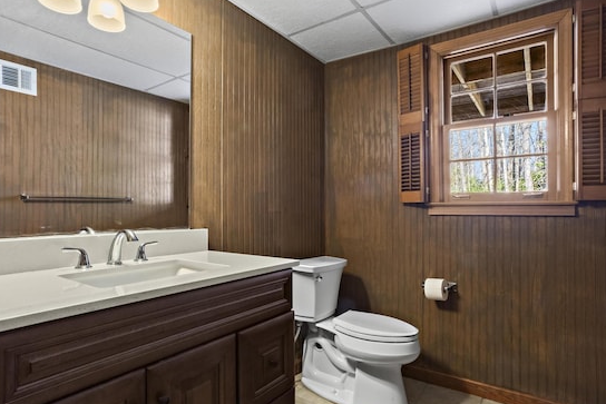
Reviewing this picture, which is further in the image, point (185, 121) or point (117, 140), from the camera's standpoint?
point (185, 121)

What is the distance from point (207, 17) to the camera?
73.7 inches

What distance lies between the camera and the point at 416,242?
236 cm

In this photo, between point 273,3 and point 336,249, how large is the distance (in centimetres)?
170

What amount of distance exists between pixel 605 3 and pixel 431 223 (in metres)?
1.44

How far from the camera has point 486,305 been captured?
2.12 m

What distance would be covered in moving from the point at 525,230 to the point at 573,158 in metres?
0.46

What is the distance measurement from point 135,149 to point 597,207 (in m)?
2.32

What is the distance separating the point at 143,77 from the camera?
1.60m

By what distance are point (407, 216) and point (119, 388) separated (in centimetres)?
197

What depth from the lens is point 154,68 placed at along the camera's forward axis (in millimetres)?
1647

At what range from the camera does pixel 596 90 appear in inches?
69.9

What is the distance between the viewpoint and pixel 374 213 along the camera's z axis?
8.34 ft

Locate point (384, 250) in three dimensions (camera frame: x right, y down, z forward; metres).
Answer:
(0.59, 0.35, 2.49)

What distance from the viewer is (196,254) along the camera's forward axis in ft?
5.54

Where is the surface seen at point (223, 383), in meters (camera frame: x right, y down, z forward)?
(-0.25, 0.58, 1.10)

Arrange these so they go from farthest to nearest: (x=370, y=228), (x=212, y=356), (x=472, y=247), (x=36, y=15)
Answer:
(x=370, y=228)
(x=472, y=247)
(x=36, y=15)
(x=212, y=356)

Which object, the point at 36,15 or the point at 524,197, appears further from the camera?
the point at 524,197

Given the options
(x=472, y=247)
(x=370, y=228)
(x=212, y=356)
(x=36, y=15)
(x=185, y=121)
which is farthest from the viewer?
(x=370, y=228)

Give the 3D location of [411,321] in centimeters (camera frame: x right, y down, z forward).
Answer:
(74, 81, 237)

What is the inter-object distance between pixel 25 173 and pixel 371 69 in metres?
2.16

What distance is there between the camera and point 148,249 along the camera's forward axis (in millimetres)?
1553

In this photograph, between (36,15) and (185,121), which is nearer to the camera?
(36,15)
